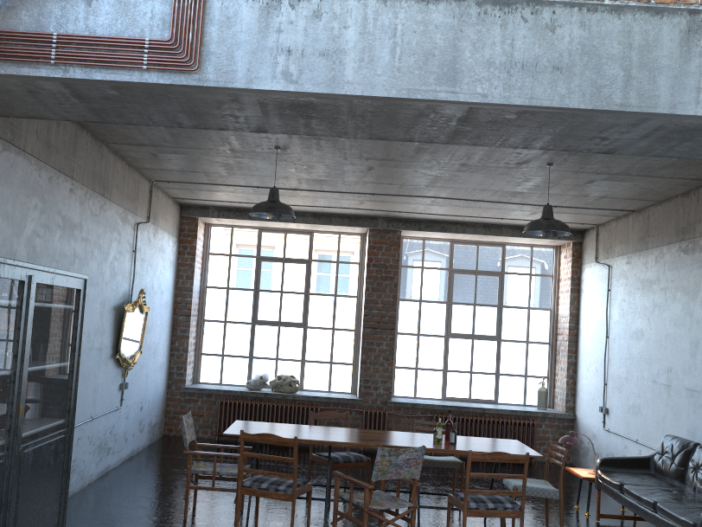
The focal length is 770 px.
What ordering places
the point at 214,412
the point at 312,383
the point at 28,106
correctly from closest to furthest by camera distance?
the point at 28,106, the point at 214,412, the point at 312,383

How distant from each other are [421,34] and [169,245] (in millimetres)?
8241

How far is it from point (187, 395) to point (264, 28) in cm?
909

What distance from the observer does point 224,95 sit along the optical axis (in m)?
4.88

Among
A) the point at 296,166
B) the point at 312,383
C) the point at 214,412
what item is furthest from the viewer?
the point at 312,383

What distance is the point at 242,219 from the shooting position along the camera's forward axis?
42.5 ft

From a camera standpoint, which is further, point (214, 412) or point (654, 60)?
point (214, 412)

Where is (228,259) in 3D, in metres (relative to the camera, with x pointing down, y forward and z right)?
(-0.08, 13.75, -2.21)

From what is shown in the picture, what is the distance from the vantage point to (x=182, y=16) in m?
4.73

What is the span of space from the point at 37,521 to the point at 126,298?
4522mm

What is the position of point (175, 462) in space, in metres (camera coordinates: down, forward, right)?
(2.73, 10.41, -2.42)

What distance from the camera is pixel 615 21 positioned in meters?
4.80

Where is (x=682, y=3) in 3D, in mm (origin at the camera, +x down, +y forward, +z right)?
(-1630, 4930, 2080)

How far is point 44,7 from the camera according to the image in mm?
4718

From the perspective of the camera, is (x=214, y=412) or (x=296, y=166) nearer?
(x=296, y=166)

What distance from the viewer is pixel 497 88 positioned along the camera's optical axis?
475cm

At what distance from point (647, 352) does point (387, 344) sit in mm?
4255

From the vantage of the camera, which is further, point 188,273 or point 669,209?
point 188,273

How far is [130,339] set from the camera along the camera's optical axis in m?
9.97

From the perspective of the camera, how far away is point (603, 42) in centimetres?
479

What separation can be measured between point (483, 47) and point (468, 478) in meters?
3.85

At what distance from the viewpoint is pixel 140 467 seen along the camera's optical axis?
988 cm

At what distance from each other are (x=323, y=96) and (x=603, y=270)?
27.4 feet
